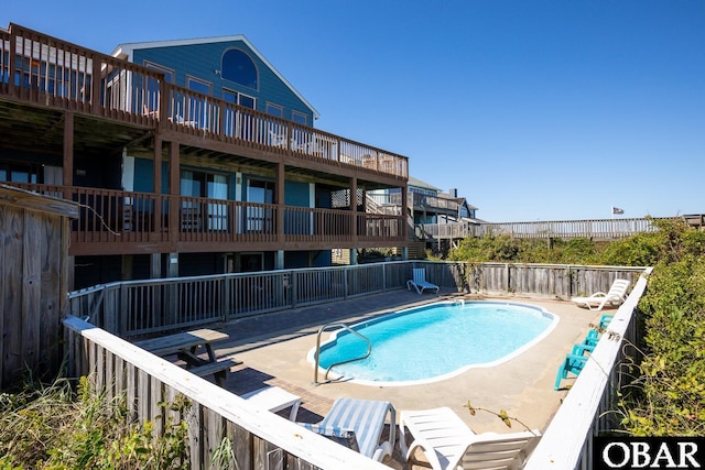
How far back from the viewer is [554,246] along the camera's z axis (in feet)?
75.0

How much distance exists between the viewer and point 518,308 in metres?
13.7

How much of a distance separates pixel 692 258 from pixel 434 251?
17.2m

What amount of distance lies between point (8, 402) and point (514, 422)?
542cm

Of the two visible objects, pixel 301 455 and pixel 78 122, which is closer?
pixel 301 455

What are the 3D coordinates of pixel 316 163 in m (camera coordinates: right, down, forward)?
(-1.42, -2.83, 13.90)

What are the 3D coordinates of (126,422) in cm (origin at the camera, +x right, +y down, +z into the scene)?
(-182, 150, 282)

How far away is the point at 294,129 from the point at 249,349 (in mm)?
8841

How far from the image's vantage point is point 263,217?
13188 millimetres

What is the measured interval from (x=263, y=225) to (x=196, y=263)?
285 centimetres

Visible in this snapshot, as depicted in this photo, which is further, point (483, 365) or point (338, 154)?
point (338, 154)

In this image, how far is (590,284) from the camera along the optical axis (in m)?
14.0

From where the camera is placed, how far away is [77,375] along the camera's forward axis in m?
3.61

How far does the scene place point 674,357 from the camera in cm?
310

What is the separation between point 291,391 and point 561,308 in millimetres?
10958

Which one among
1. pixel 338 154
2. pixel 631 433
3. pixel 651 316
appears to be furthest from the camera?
pixel 338 154

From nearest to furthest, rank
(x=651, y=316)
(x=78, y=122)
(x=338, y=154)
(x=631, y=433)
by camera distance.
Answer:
(x=631, y=433) → (x=651, y=316) → (x=78, y=122) → (x=338, y=154)

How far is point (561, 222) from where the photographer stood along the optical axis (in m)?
23.6

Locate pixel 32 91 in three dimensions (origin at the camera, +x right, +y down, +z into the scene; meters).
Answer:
(-7.03, -3.15, 7.72)

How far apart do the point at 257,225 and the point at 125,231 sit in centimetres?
526

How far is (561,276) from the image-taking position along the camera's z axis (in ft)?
47.9

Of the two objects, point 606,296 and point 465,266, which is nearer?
point 606,296

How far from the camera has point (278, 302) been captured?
11328mm
